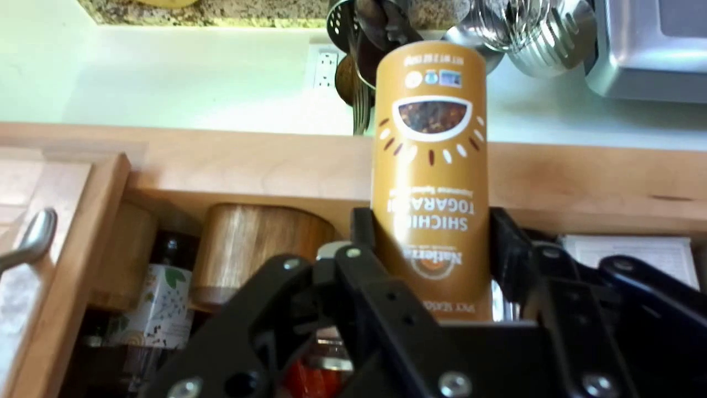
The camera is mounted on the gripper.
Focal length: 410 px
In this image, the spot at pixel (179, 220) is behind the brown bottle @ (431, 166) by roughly 17.3 cm.
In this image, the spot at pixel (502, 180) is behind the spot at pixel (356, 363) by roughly 12.2 cm.
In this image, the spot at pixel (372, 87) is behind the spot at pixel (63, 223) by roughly 29.9 cm.
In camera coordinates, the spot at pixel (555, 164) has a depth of 23.0 cm.
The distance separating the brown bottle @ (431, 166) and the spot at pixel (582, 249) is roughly 17.1 cm.
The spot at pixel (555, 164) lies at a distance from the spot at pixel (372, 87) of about 31.9 cm.
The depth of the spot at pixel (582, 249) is 26.2 cm.
